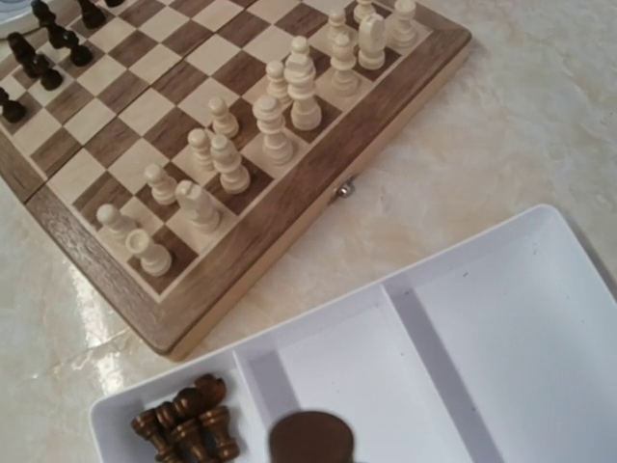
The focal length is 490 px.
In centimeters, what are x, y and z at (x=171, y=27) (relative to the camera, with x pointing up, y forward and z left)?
(15.2, 34.4, 9.9)

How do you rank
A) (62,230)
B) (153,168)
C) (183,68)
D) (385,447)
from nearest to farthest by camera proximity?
1. (385,447)
2. (153,168)
3. (62,230)
4. (183,68)

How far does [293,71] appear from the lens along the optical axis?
0.832 ft

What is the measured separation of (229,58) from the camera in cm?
32.4

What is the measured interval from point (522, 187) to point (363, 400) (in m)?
0.162

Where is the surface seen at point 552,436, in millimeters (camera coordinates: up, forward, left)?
(-107, 229, -130)

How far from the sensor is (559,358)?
245 millimetres

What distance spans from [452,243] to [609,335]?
0.333 feet

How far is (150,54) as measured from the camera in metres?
0.335

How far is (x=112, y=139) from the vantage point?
30.5cm

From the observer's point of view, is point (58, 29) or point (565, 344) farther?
point (58, 29)

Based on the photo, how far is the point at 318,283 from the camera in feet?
0.914

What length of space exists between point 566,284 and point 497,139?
10.5 cm

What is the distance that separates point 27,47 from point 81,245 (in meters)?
0.165

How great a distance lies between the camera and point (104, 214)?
0.251 metres

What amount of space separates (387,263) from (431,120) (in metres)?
0.107

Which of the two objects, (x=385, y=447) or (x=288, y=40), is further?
(x=288, y=40)

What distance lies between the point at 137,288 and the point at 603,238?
275mm

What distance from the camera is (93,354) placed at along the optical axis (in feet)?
0.897

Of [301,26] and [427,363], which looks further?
[301,26]

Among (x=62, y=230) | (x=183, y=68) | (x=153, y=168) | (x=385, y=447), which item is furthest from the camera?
(x=183, y=68)

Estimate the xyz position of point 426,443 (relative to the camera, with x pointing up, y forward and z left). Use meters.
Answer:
(-0.108, 0.236, -0.063)

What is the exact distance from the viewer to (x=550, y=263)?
265mm
